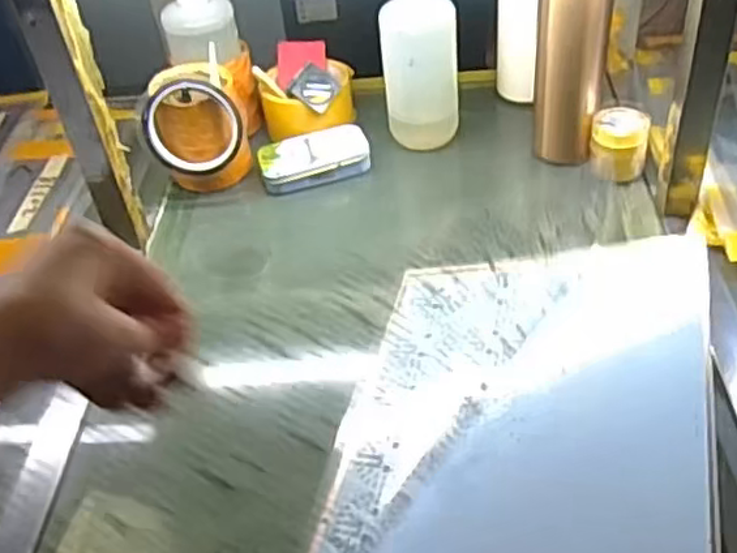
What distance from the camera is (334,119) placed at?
2.804 feet

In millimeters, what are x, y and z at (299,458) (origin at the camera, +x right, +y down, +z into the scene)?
(-38, 100, 438)

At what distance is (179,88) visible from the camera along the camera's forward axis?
0.748 m

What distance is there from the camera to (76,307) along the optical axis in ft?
1.124

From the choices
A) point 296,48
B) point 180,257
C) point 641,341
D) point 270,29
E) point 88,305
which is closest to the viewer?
point 88,305

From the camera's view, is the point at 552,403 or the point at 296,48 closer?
the point at 552,403

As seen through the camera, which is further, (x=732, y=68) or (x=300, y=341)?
(x=732, y=68)

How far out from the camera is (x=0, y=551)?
0.532m

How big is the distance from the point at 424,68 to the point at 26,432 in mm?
481

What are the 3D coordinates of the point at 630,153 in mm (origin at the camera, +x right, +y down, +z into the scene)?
(248, -117, 751)

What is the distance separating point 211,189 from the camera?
83.8 cm

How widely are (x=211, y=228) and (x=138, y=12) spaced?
0.272 meters

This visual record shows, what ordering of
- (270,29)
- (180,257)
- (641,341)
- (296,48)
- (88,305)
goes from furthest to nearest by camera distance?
(270,29), (296,48), (180,257), (641,341), (88,305)

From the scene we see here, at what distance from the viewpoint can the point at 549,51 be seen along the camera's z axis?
0.732 metres

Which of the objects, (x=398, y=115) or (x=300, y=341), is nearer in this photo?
(x=300, y=341)

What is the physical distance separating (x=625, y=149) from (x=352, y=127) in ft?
0.913

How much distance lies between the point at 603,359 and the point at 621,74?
0.500 metres

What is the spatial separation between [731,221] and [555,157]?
0.586 feet

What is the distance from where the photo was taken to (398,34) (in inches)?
29.98

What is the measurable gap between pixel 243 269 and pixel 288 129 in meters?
0.200

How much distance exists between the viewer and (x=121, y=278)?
1.230ft

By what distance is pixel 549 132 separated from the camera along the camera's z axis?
0.780 meters

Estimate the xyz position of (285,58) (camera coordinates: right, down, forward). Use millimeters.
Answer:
(-92, -241, 877)
